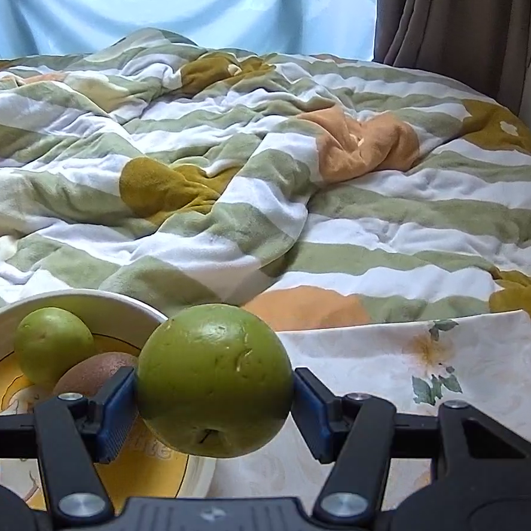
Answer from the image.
<question>Teleop here, how wide is the green apple at column 213, row 376 so I can set the jaws (cm)? No need to be exact.</question>
<answer>4 cm wide.</answer>
<question>Estimate how far from the lens the green apple at column 213, row 376 is. I need it in cm. No need to be exact.</question>
<answer>The green apple at column 213, row 376 sits about 11 cm away.</answer>
